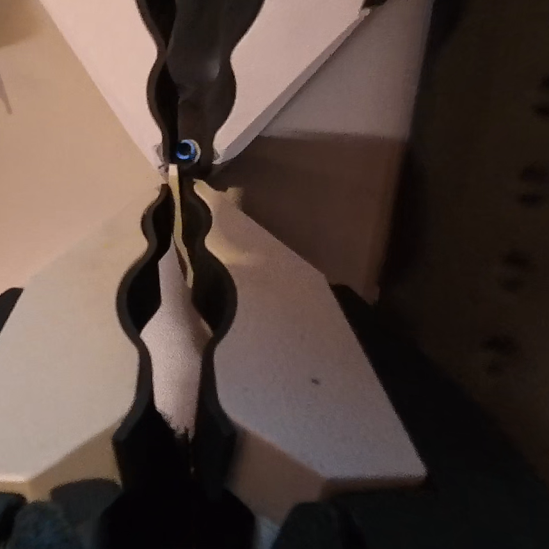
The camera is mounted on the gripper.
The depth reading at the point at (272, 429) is 72 mm.
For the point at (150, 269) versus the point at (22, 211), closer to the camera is the point at (150, 269).
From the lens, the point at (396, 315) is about 150 mm away.
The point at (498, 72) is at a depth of 134 mm.
